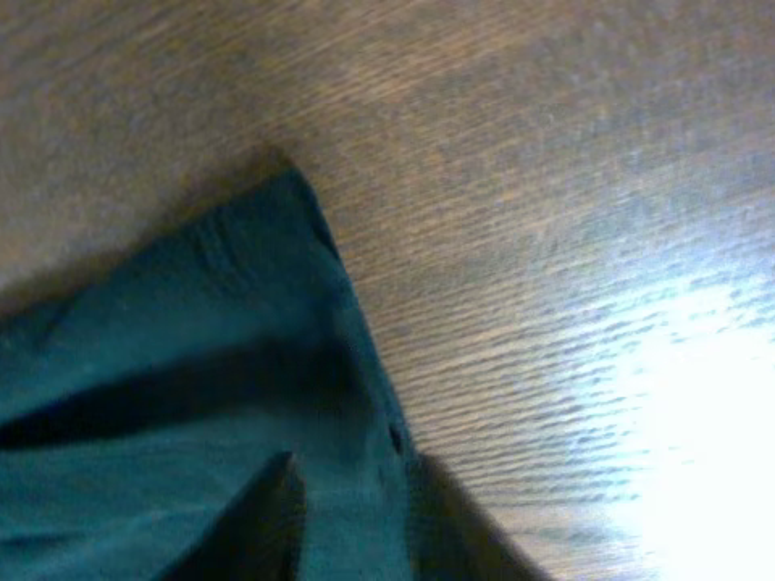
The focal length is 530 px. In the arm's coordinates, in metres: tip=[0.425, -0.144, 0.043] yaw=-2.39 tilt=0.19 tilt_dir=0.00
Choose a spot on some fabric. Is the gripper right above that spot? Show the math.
Fabric: pixel (55, 444)
Spot straight below the gripper: (380, 366)
Error right in the picture ≈ -0.102 m
Error up in the picture ≈ -0.035 m
Picture right, in the arm's axes = (cos(yaw), sin(yaw)) = (cos(-2.39), sin(-2.39)) = (-0.731, -0.683)
Picture up, in the arm's axes = (-sin(yaw), cos(yaw)) = (0.683, -0.731)
Move = error right × picture right + error up × picture up = -0.102 × (-0.731, -0.683) + (-0.035) × (0.683, -0.731) = (0.051, 0.095) m
Target = tip + move = (0.425, -0.144) + (0.051, 0.095) = (0.476, -0.049) m
Length of the move = √(0.051² + 0.095²) = 0.108 m
Lined up (within 0.02 m)? 0.108 ≥ 0.02, so no
